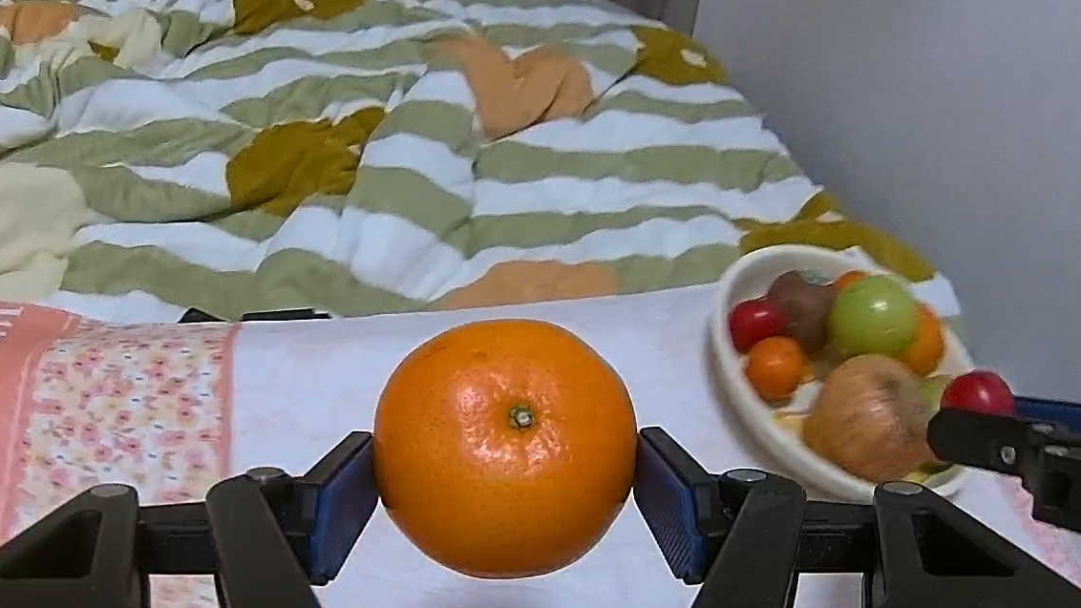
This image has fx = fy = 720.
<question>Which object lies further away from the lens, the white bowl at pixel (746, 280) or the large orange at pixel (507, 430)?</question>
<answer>the white bowl</answer>
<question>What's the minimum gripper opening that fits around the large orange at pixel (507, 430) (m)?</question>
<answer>approx. 0.052 meters</answer>
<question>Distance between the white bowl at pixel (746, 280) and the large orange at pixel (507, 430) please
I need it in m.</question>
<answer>approx. 0.339 meters</answer>
